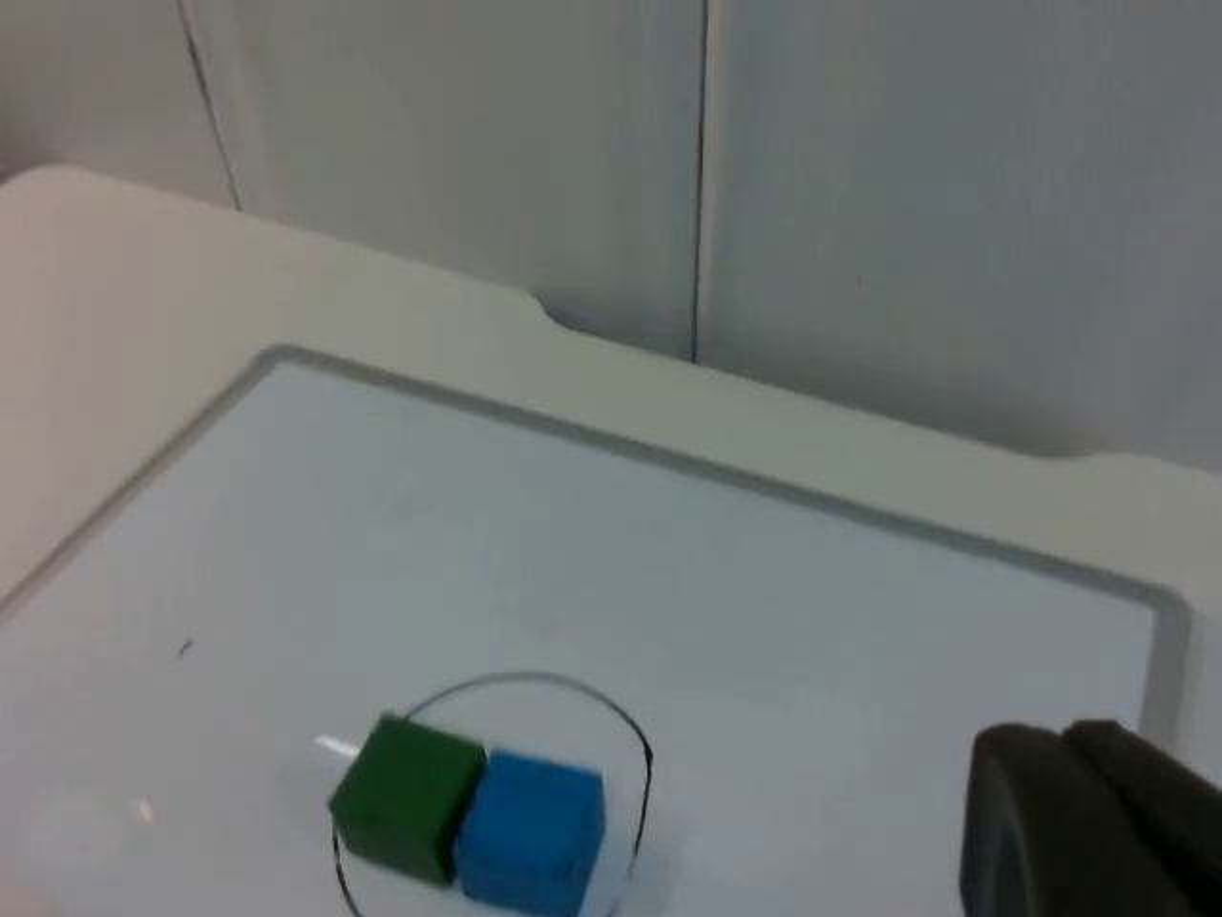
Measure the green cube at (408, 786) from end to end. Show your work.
Physical size ≈ 6.0 cm
Opposite edges: (383, 864), (428, 728)
Size in pixels = √((428 − 383)² + (864 − 728)²) = 143 px
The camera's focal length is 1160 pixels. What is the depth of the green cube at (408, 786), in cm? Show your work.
Distance = focal length × physical size ÷ size in pixels = 1160 × 6.0 ÷ 143 = 48.7 cm
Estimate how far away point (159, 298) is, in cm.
83.5
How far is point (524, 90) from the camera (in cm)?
70.4
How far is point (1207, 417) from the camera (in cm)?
67.1
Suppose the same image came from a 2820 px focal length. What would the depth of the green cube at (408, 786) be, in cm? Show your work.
Distance = focal length × physical size ÷ size in pixels = 2820 × 6.0 ÷ 143 = 118.3 cm
